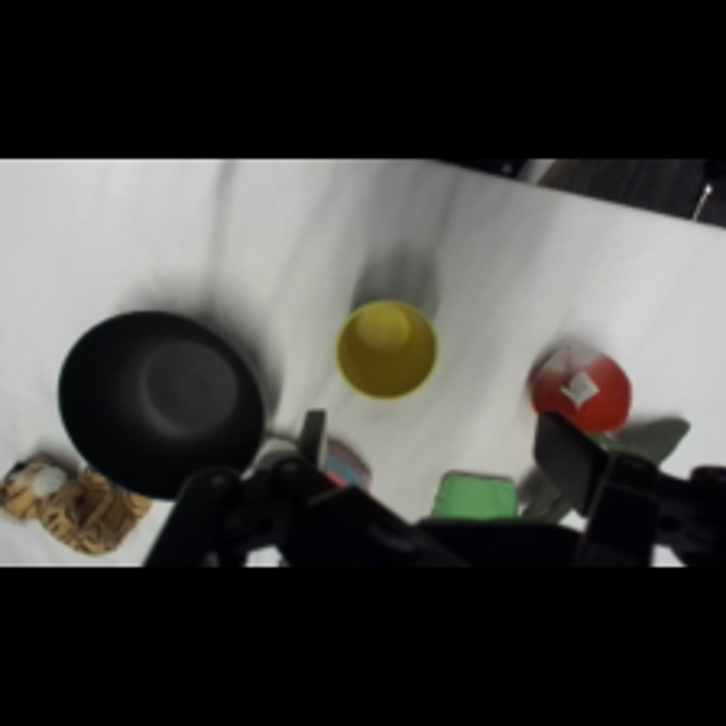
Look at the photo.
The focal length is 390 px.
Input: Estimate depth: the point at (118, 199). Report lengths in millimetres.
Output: about 343 millimeters
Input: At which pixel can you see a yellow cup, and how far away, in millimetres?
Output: (387, 351), 377 millimeters
